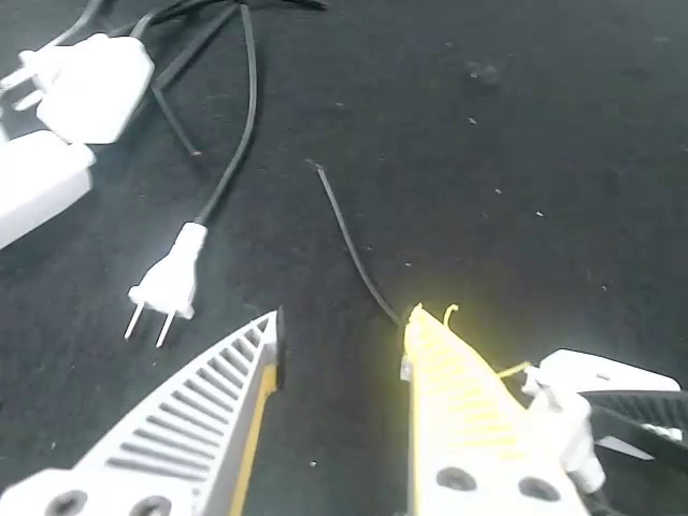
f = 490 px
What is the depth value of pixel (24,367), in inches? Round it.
The depth is 7 in.
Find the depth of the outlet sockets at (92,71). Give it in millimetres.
I'd say 217 mm.
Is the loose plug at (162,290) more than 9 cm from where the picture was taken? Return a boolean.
true
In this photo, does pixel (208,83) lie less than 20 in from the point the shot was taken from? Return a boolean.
true
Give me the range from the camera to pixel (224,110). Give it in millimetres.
I'd say 253 mm.
